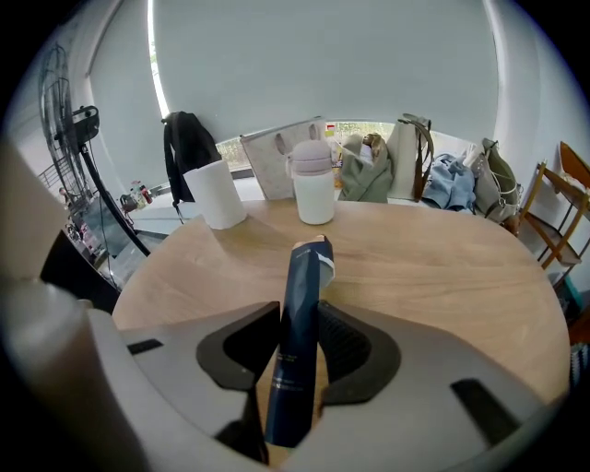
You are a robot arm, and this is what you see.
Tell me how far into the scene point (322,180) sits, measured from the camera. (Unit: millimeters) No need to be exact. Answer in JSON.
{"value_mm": 198}
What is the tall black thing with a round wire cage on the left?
It looks like a standing fan.
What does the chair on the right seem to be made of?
It seems to be made of wood.
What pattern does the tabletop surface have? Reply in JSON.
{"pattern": "wood grain"}
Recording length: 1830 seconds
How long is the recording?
The recording is 1830 seconds long.
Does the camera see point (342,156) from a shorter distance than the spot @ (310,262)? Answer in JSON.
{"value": false}
